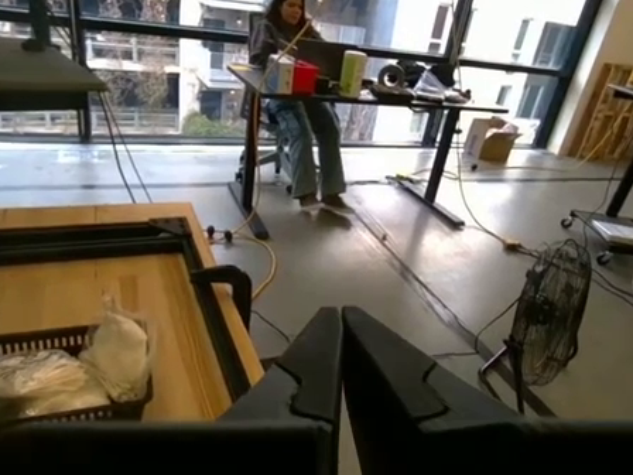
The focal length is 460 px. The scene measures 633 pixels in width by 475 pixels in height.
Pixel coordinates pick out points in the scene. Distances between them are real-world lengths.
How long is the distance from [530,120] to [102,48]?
169.58 inches

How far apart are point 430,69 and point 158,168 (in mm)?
1930

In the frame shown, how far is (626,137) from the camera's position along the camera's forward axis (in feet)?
16.768

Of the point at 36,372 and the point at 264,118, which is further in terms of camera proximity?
the point at 264,118

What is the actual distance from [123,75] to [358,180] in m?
1.889

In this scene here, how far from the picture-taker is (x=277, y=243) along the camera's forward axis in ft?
8.309

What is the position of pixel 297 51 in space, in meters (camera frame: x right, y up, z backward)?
(-0.098, 0.930, -2.294)

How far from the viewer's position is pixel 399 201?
3340 mm

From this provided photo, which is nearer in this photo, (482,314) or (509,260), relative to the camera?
(482,314)

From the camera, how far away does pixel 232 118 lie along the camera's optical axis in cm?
368.6

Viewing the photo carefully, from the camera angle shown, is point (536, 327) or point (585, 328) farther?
point (585, 328)

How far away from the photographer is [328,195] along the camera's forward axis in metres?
3.044

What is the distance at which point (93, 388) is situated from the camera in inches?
15.11

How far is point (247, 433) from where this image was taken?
0.112ft

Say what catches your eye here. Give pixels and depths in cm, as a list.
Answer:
- person [327,142]: 283.6 cm

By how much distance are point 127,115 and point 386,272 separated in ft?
7.628

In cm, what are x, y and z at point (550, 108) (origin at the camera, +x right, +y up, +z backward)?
(255.8, 141.6, -507.8)

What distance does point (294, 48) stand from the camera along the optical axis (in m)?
2.278
